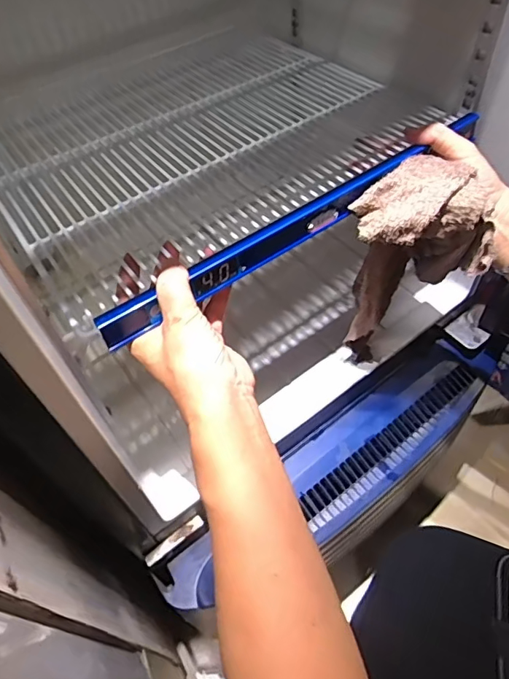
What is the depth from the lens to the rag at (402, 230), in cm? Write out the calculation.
Edge pixels: (343, 344), (493, 224)
True size across the view: about 19.3 cm
Size in pixels = sqrt((493 - 343)^2 + (344 - 224)^2) = 192 px
Focal length: about 470 px
Depth = focal length * true size / size in pixels = 470 * 19.3 / 192 = 47.2 cm
